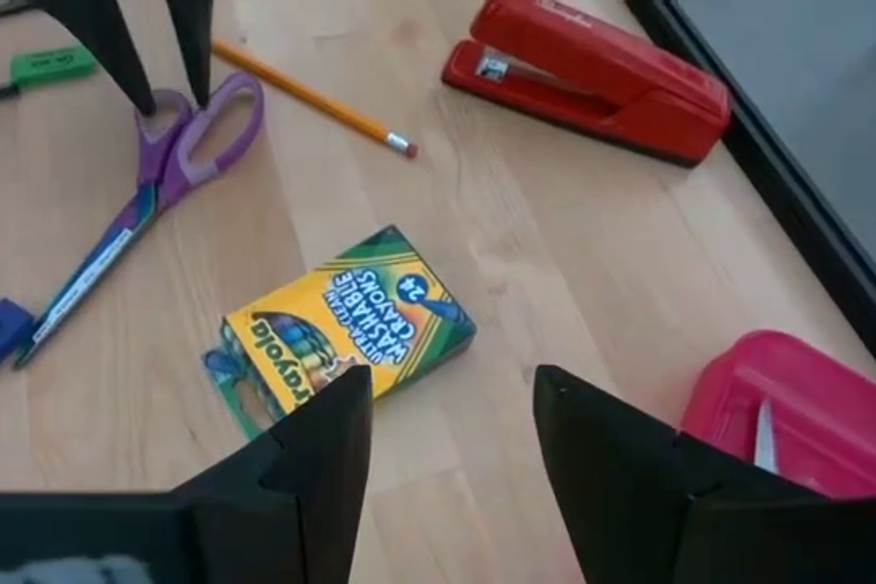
| gripper tip distance to the green eraser (mm) | 356 |
| gripper translation to the scissors at (174, 176) (mm; count right and down and forward as positive) | (-143, -13, +211) |
| sideways offset of the pencil at (231, 54) from fingertips (mm; count right as positive) | -126 |
| gripper advance to level with the pencil at (231, 54) (mm) | 286 |
